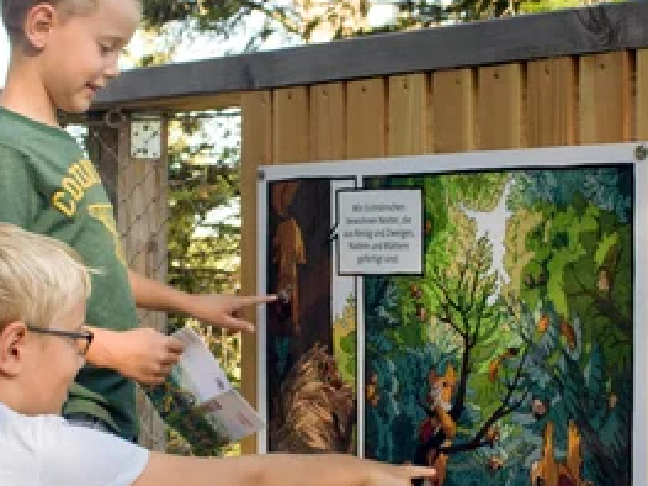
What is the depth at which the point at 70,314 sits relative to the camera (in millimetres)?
1877

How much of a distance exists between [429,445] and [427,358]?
150mm

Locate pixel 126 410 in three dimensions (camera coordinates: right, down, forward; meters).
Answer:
(-0.34, 0.29, 2.44)

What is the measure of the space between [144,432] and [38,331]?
145 cm

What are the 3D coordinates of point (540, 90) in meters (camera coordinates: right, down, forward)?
(0.35, -0.25, 2.28)

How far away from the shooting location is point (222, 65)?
289 cm

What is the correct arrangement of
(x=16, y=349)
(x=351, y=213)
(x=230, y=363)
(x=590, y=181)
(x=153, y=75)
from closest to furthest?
1. (x=16, y=349)
2. (x=590, y=181)
3. (x=351, y=213)
4. (x=153, y=75)
5. (x=230, y=363)

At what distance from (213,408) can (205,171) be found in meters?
6.74

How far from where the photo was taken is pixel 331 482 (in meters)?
1.97

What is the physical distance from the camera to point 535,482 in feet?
7.45

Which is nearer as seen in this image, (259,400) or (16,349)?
(16,349)

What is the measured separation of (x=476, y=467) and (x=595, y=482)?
0.80 ft

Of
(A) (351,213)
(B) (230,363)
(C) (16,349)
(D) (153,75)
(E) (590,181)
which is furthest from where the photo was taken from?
(B) (230,363)

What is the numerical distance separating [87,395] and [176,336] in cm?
19

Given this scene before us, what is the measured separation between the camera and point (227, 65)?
2877 millimetres

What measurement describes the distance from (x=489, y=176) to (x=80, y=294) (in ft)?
2.55

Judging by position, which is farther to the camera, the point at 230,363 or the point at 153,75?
the point at 230,363

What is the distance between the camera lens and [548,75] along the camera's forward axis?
89.3 inches

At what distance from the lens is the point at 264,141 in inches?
110

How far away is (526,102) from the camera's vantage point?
7.55 feet

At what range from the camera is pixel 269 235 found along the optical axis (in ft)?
9.08

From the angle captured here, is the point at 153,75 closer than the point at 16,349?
No

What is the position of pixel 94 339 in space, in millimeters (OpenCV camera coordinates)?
(-335, 141, 2072)
